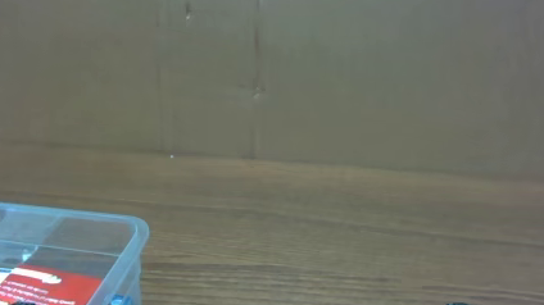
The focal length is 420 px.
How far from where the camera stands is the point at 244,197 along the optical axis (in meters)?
0.531

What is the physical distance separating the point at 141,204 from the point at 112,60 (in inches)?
9.70

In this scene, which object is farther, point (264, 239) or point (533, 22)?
point (533, 22)

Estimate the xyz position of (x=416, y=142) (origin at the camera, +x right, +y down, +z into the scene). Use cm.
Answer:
(20.5, -1.3, 61.9)

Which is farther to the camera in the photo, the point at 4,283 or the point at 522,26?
the point at 522,26

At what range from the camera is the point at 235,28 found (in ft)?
1.930

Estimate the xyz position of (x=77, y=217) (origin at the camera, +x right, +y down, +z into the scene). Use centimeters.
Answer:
(-14.6, 4.9, 29.8)

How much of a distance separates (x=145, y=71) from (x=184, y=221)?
0.265m

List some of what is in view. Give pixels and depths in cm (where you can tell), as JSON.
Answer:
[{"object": "container", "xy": [121, 264], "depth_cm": 24.0}, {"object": "red box", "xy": [32, 297]}]

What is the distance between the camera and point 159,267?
15.56 inches

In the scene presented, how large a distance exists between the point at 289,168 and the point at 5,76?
0.481 meters

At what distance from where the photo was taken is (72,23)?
1.984 ft

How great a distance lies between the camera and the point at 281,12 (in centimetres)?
57.6

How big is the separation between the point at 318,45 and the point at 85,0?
0.343 m

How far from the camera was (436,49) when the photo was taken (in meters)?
0.573

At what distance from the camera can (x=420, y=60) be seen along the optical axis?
58.0 cm

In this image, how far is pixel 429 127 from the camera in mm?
609

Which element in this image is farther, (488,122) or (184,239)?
(488,122)
